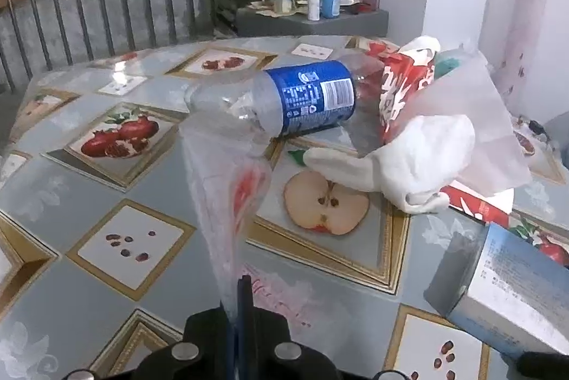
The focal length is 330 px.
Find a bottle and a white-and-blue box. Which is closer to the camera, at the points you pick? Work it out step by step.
Bottle: pixel (315, 95), depth ~ 26.1 cm
White-and-blue box: pixel (498, 309), depth ~ 13.2 cm
Compare the depths: 13.2 < 26.1
Closer to the camera: white-and-blue box
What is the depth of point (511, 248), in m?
0.158
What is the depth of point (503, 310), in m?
0.131
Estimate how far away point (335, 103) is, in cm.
26.7
